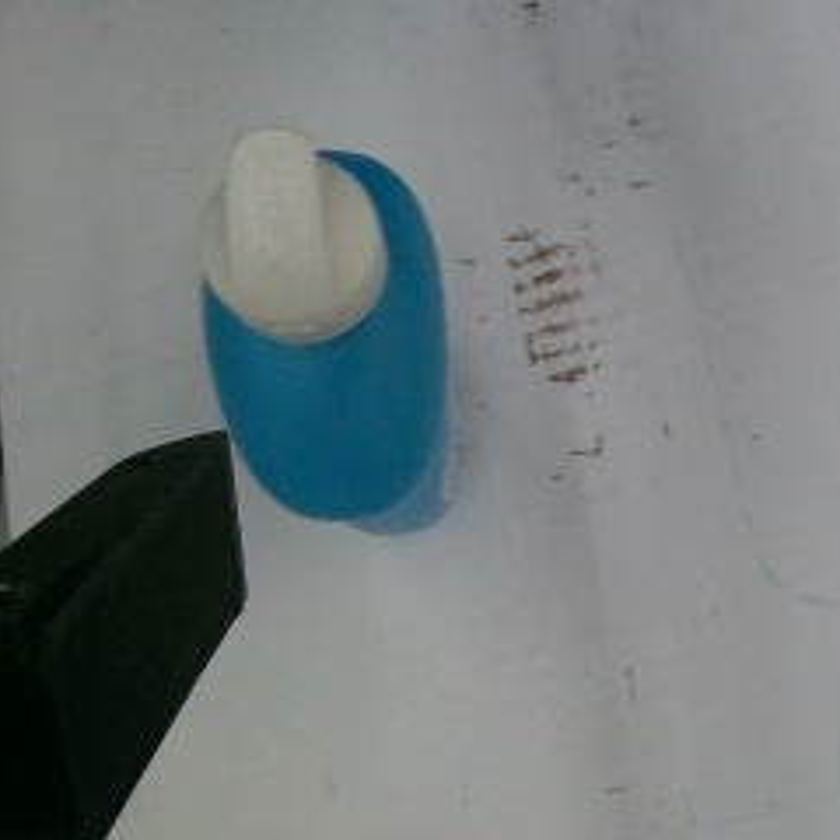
### What does the white cap measure across? In inches, please.
Roughly 1.3 inches.

### gripper aperture needed for the blue bottle? In inches, please.
Roughly 1.9 inches.

